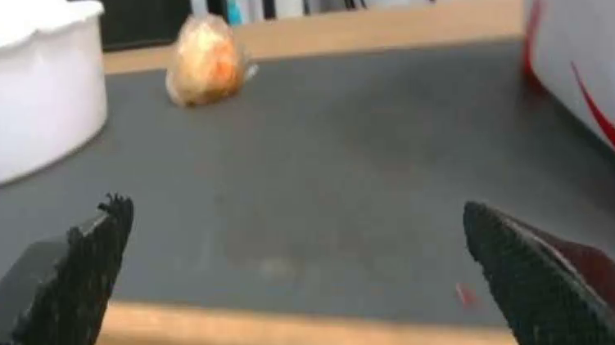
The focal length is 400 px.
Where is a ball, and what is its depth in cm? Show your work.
Pixel: (207, 73)
Opposite edges: (166, 77), (237, 43)
Size in pixels = √((237 - 166)² + (77 - 43)²) = 79 px
True size ≈ 8.9 cm
Distance from the camera = focal length × true size / size in pixels = 400 × 8.9 / 79 = 45.1 cm
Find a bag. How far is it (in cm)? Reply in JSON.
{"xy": [594, 38], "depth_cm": 21.8}
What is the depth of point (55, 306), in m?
0.085
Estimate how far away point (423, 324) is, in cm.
19.3
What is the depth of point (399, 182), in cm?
29.6
